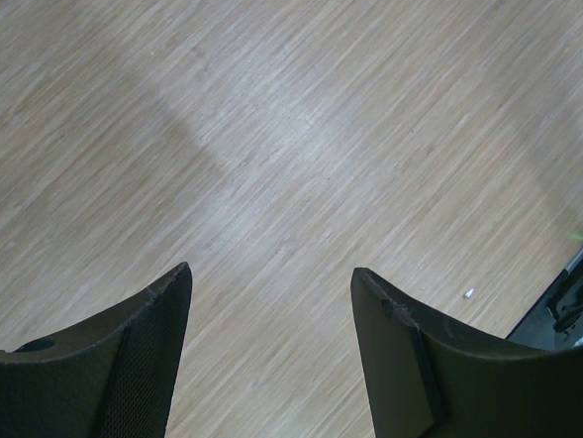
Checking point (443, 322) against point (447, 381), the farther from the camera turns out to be point (443, 322).
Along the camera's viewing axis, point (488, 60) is 12.5 inches out.
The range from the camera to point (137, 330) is 3.5 inches.
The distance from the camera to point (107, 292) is 9.3 inches.
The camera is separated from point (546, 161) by 14.9 inches.
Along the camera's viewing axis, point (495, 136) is 13.4 inches out.
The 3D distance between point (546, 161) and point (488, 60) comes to 5.1 inches.
